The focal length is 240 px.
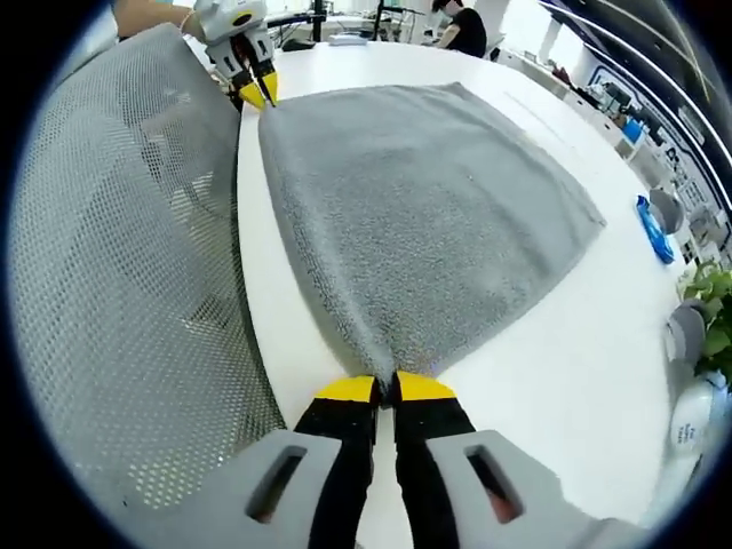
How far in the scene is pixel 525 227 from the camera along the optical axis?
7.10 inches

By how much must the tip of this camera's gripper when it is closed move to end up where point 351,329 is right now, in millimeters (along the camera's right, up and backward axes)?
(-26, 21, 0)

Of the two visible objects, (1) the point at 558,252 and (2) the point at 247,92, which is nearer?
(1) the point at 558,252

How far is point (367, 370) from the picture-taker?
0.122 meters

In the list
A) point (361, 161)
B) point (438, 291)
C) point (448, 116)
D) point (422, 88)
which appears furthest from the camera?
point (422, 88)

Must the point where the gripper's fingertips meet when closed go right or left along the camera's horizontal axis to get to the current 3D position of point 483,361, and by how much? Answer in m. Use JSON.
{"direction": "right", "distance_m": 0.052}

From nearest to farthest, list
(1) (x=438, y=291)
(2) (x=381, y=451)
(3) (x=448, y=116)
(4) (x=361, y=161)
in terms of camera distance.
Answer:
(2) (x=381, y=451) → (1) (x=438, y=291) → (4) (x=361, y=161) → (3) (x=448, y=116)

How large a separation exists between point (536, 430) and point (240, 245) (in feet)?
0.794

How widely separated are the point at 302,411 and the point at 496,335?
0.124 m

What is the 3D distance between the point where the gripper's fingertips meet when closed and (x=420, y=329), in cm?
2.4

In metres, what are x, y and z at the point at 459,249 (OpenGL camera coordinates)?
(0.056, 0.012, -0.161)

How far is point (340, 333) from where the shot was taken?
13.1cm

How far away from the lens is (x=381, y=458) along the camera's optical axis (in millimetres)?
99

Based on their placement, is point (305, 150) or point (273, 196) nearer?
point (273, 196)

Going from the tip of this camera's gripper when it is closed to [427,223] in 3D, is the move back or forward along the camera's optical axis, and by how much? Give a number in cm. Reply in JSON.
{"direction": "forward", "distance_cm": 4.1}

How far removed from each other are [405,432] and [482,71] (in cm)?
86.5

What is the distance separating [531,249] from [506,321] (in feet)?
0.234

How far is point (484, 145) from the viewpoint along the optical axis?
0.237 m

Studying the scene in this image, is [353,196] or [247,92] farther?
[247,92]

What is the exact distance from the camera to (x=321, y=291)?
138mm

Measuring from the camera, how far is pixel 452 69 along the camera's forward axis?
450 millimetres

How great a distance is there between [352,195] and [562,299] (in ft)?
0.624

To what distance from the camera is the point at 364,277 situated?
144mm

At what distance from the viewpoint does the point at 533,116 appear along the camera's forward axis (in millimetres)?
373

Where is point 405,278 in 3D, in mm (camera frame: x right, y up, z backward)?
(16, -7, -146)

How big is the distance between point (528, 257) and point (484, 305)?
66 mm

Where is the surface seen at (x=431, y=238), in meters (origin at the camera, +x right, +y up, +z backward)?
(0.037, 0.020, -0.163)
